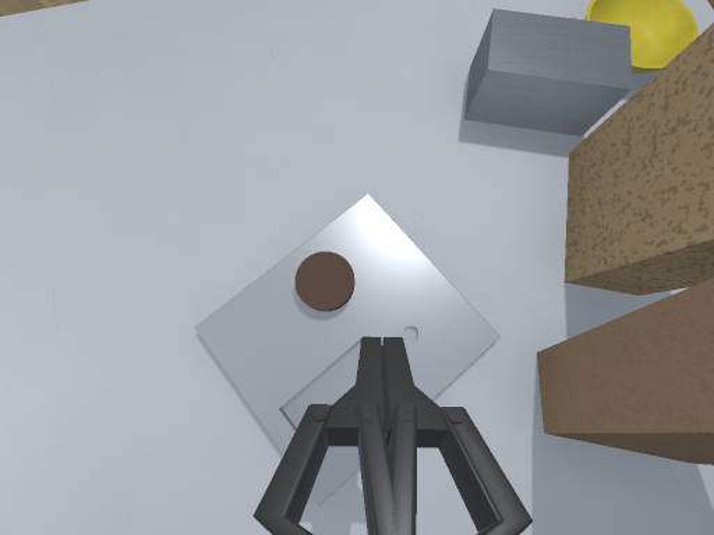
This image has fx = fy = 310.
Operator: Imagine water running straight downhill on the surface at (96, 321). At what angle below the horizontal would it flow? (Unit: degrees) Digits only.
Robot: 0
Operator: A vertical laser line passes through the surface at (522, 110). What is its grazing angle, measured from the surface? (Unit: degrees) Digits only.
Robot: 0
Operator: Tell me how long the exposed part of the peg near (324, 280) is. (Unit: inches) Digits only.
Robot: 0.4
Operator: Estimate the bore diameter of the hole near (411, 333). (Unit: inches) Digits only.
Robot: 0.4
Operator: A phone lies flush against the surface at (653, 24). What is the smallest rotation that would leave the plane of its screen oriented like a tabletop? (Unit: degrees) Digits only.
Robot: 42
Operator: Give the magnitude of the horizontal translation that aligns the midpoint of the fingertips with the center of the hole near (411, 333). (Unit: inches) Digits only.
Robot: 1.0
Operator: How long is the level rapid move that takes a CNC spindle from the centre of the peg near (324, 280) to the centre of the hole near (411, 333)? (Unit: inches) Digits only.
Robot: 2.5
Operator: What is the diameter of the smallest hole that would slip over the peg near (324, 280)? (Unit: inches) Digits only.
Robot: 1.5
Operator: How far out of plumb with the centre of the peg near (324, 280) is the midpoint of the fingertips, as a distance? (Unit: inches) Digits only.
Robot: 2.0
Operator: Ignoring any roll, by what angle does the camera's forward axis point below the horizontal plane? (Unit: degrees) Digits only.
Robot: 77
